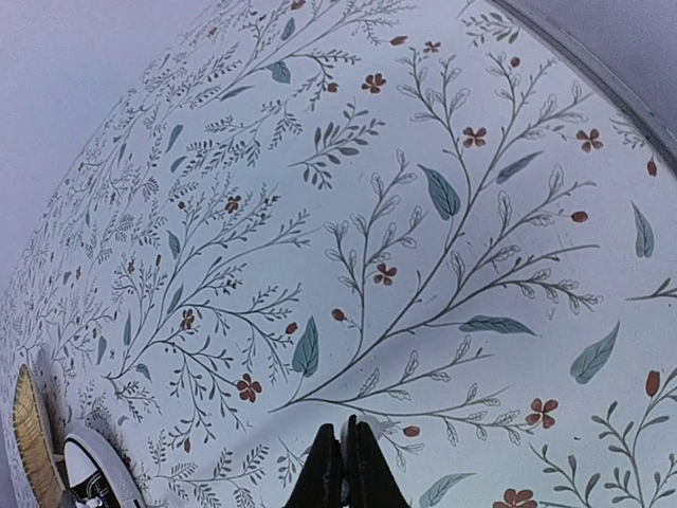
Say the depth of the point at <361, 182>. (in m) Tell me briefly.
About 0.201 m.
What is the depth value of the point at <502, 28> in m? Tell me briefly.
I'd say 0.180 m.
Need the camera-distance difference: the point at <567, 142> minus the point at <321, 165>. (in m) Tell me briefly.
My estimate is -0.067 m.
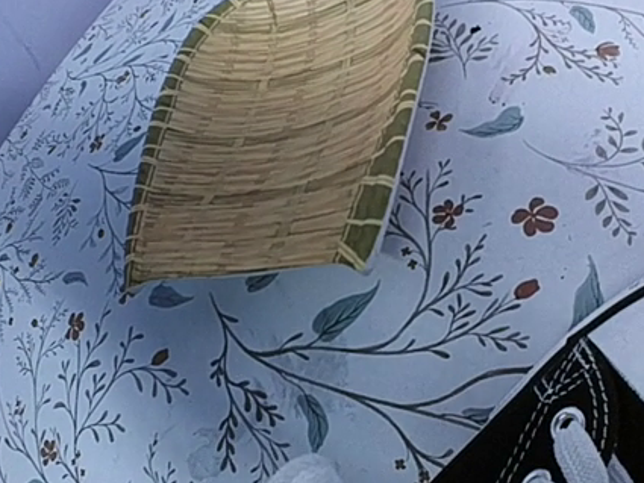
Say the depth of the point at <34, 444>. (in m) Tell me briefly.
About 0.252 m.
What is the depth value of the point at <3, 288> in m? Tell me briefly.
I'd say 0.350 m.
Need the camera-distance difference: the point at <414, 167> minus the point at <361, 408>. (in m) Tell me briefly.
My estimate is 0.041 m.
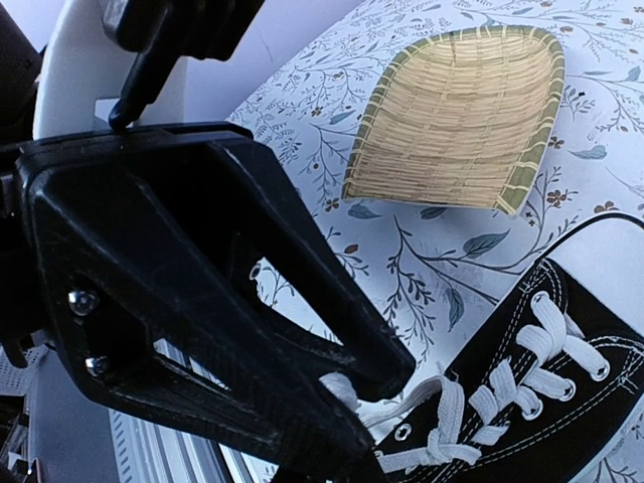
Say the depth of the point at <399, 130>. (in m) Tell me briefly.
About 0.265 m.
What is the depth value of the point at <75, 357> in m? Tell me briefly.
I'd say 0.068 m.
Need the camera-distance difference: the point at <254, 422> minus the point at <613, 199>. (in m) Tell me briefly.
My estimate is -0.091 m.
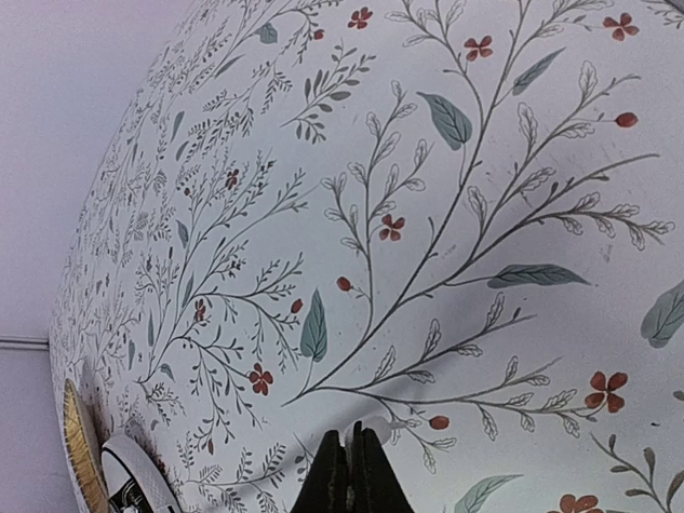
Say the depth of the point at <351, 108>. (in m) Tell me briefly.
About 0.171 m.
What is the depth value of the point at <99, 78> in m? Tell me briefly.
I'd say 0.390 m.
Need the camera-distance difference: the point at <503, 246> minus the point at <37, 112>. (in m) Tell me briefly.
My estimate is -0.252 m.
